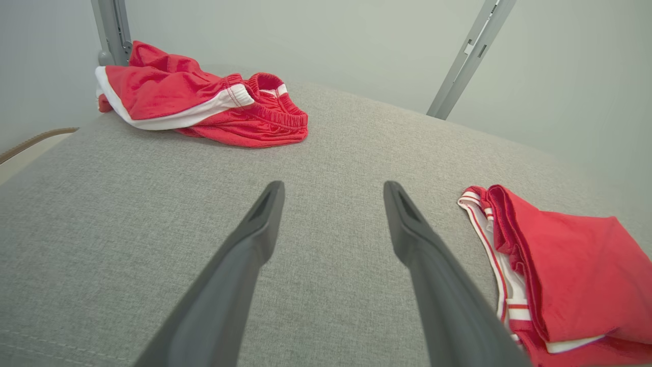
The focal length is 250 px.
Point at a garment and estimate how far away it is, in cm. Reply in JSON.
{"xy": [232, 110], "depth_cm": 27.2}
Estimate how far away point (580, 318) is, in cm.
19.7
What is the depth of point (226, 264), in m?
0.07
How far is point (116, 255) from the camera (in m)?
0.17
